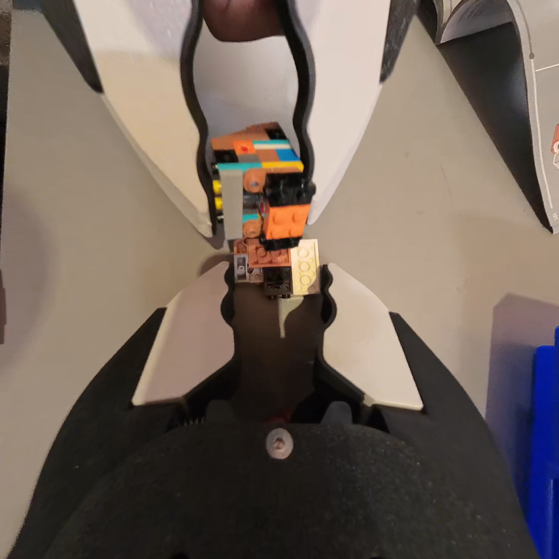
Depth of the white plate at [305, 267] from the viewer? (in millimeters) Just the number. 134
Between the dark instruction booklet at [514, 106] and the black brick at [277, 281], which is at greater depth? dark instruction booklet
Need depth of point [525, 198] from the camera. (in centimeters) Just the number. 15.7
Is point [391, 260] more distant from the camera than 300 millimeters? no
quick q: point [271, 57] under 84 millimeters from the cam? no
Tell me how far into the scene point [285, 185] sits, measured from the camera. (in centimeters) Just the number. 8.3
